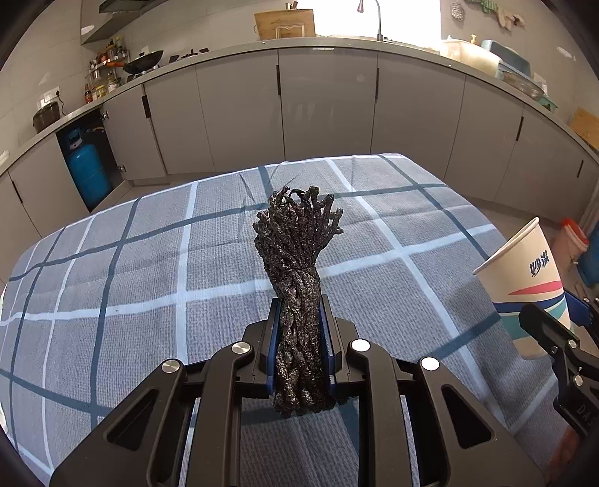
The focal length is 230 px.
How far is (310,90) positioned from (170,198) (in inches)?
34.14

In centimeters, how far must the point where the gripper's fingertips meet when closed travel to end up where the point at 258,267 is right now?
8.1

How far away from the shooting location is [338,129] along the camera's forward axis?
3.169ft

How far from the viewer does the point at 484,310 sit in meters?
0.16

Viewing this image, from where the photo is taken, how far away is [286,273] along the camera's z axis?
0.372ft

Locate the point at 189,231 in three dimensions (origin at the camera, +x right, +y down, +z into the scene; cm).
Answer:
(-12.1, -1.6, 24.0)

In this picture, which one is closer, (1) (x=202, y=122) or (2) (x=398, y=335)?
(2) (x=398, y=335)

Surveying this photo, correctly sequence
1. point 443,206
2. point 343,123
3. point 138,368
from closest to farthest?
point 138,368 → point 443,206 → point 343,123

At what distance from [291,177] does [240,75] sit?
0.90 m

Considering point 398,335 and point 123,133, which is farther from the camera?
point 123,133

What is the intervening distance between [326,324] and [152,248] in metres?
0.22

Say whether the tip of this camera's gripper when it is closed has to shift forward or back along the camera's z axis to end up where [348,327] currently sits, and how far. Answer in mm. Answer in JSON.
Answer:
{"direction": "back", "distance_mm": 38}

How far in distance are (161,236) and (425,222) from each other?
0.31 meters

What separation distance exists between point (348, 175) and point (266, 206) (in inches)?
5.20

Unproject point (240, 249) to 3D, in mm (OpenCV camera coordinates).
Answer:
(-54, 3, 218)

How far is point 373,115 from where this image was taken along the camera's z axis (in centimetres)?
88.2

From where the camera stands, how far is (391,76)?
2.380 ft

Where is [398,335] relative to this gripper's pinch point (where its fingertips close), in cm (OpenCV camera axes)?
(7.7, 3.3, 2.5)

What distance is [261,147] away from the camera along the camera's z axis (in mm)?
1101

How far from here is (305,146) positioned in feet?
3.48

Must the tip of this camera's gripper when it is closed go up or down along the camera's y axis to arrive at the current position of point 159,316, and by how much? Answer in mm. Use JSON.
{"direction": "down", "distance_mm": 26}

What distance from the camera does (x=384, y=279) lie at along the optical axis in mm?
193

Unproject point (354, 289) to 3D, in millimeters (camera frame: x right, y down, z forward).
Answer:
(48, 36, 187)

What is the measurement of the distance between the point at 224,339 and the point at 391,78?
1.07 meters

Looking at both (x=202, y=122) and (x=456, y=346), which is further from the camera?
(x=202, y=122)

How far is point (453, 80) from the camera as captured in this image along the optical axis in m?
0.64

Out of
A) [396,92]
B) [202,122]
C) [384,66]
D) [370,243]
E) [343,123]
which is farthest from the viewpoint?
[202,122]
